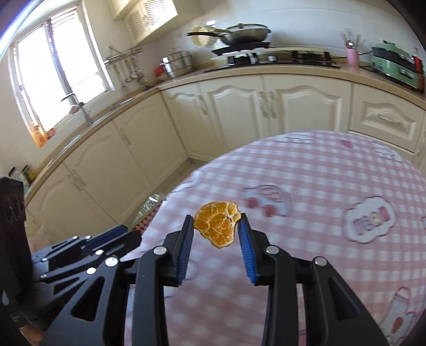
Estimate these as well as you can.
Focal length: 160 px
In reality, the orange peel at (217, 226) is 33 mm wide.
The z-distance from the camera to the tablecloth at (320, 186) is 187 mm.
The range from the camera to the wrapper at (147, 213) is 144 mm.
